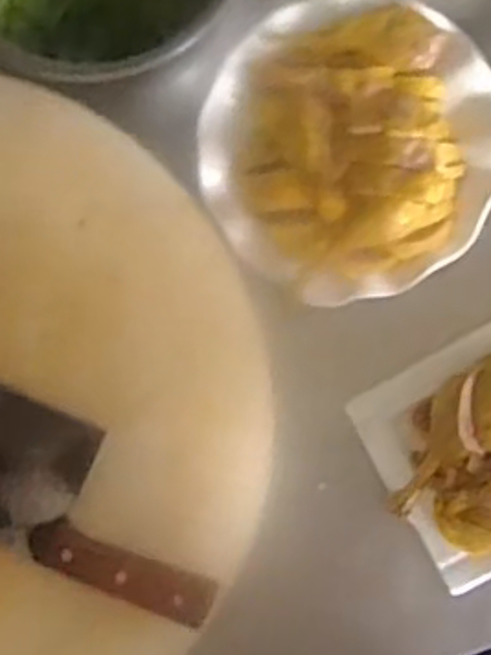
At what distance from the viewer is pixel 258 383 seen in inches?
26.77

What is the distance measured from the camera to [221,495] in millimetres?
666

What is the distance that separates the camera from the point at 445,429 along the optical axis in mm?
689

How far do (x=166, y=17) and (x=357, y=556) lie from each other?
0.420 metres

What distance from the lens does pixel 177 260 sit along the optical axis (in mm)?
675

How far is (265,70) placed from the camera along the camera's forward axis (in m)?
0.715

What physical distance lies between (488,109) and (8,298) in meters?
0.347

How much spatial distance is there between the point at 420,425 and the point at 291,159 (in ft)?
0.664

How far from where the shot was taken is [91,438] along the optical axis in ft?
2.169

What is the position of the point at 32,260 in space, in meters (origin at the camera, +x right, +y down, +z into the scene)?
(-0.140, -0.043, 0.683)

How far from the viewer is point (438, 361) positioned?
70.2 centimetres

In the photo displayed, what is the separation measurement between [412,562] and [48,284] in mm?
328

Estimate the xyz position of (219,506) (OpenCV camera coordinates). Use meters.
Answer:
(-0.017, 0.118, 0.664)

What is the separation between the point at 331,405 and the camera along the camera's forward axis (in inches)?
31.07

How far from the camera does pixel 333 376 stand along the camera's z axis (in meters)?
0.791

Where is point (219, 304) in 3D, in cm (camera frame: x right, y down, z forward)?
(-1.6, -1.4, 67.6)

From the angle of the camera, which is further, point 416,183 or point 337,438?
point 337,438

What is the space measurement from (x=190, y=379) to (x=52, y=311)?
10.1 cm

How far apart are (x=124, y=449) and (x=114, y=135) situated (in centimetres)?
20.6

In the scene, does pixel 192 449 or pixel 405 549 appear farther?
pixel 405 549

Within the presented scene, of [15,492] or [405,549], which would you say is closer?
[15,492]
